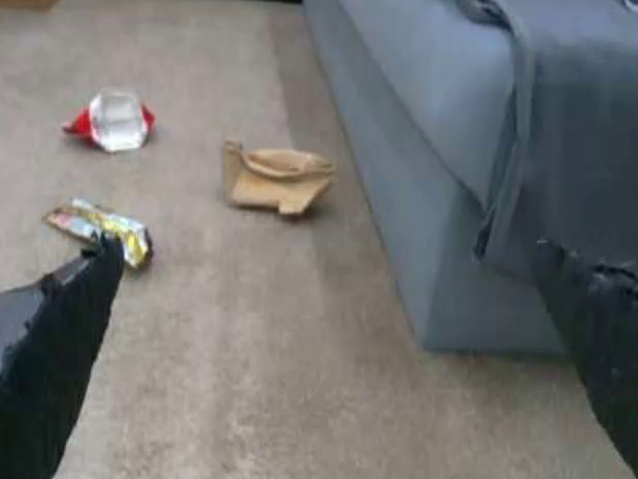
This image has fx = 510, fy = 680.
(1) What's farther from the viewpoint: the surface at <529, 142> or the surface at <410, 361>?
A) the surface at <410, 361>
B) the surface at <529, 142>
Solution: A)
(2) Give me the range from the camera to the surface at <371, 81>.
A) 85 cm
B) 147 cm
Solution: A)
(3) Find the distance between the surface at <189, 169> and the camera.
A) 142 cm
B) 88 cm
Solution: B)
